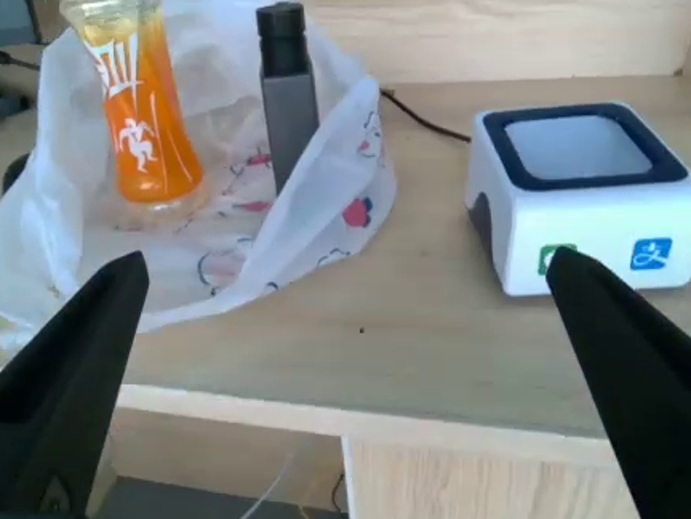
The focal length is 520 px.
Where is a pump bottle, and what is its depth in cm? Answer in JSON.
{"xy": [288, 80], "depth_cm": 34.6}
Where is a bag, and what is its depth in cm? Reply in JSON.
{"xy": [267, 241], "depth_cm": 30.8}
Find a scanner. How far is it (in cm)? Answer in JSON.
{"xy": [589, 191], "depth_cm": 27.8}
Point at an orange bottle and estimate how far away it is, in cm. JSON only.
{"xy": [131, 104], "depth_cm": 36.8}
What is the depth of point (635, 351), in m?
0.09
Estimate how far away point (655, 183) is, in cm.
27.6
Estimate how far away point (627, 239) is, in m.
0.28
